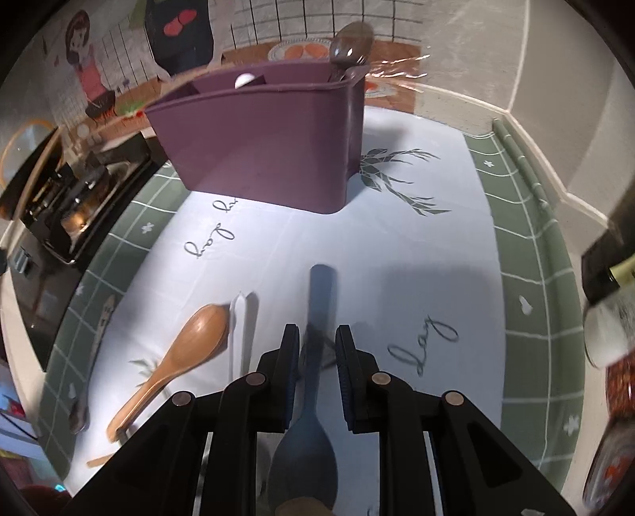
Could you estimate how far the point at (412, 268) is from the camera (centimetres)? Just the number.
16.1
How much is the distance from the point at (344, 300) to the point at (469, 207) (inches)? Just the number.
5.9
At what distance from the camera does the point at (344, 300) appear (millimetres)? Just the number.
153
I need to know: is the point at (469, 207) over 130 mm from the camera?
Yes
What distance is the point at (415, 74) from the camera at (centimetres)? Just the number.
23.7
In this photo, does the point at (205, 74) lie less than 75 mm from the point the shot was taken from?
No
